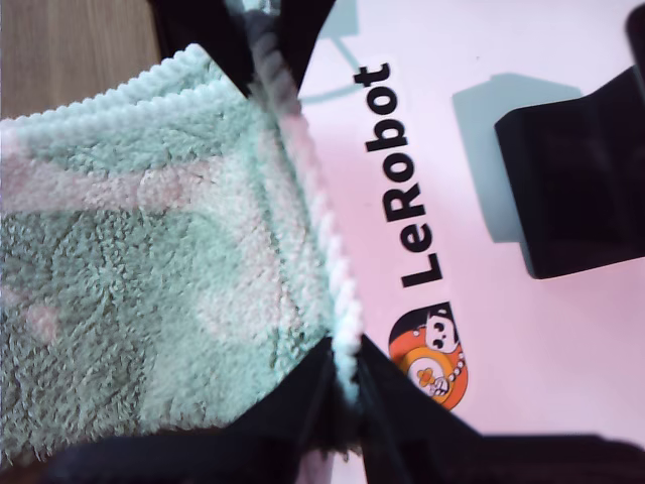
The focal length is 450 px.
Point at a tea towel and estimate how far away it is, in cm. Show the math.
Pixel: (152, 262)
Edge pixels: (113, 89), (175, 428)
Size in the image = sqrt((175 - 113)^2 + (428 - 89)^2) = 345 px
Physical size: about 14.2 cm
Depth = focal length * physical size / size in the image = 450 * 14.2 / 345 = 18.5 cm
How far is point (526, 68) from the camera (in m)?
0.241
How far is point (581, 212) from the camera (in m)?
0.211
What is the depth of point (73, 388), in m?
0.181
